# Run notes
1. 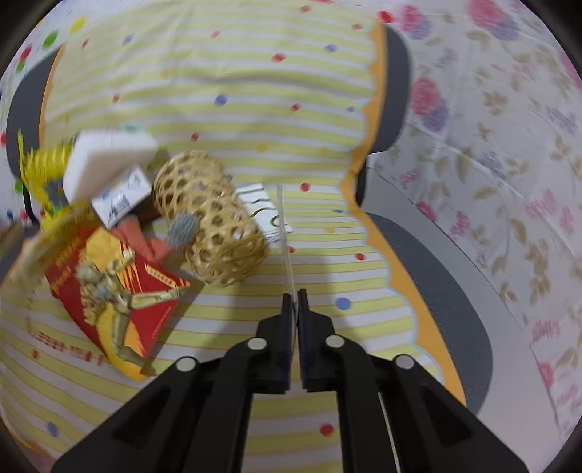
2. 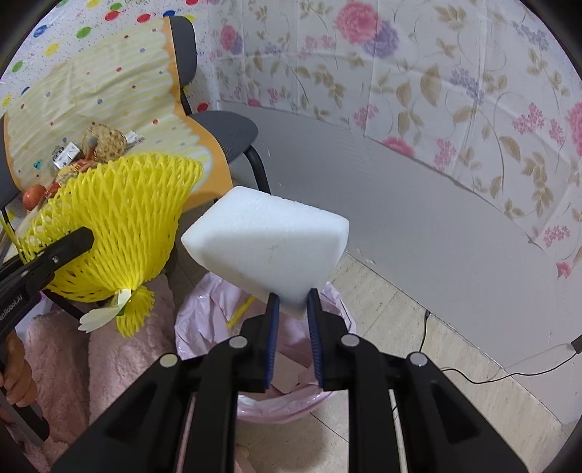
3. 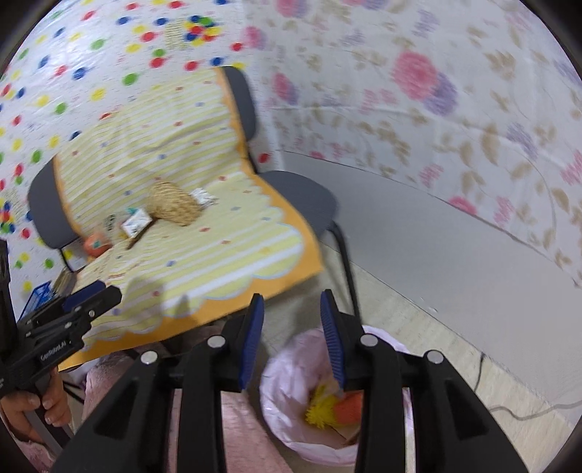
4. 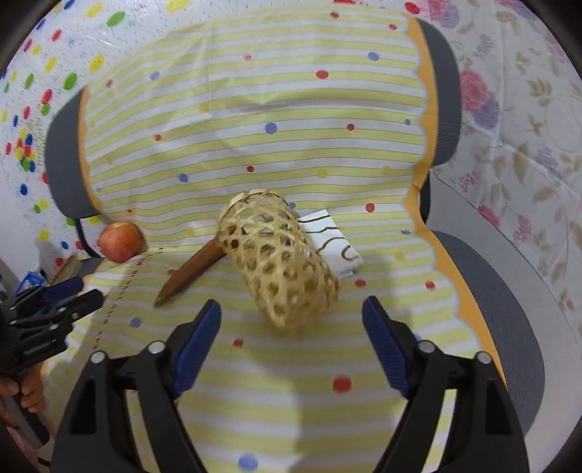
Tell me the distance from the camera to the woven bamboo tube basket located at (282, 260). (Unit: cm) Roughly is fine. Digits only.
17
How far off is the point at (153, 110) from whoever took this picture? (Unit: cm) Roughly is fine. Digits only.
22
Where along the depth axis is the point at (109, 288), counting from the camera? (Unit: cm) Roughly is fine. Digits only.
26
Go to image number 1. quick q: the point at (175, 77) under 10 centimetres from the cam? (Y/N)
N
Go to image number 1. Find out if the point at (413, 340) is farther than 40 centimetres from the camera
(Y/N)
N
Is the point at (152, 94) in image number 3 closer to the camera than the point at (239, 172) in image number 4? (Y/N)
N
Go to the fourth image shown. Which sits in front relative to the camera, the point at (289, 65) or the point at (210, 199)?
point at (289, 65)
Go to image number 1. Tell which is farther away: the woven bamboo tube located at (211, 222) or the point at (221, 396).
woven bamboo tube located at (211, 222)
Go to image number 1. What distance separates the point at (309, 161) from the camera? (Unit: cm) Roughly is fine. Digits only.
32
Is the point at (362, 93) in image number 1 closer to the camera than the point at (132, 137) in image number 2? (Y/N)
Y
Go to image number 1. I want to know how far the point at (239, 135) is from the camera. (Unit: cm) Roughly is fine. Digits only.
27
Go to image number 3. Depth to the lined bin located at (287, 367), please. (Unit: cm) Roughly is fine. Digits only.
37
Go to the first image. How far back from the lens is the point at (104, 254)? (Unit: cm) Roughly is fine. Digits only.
14
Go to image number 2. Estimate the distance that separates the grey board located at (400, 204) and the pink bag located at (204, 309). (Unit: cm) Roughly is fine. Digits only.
48
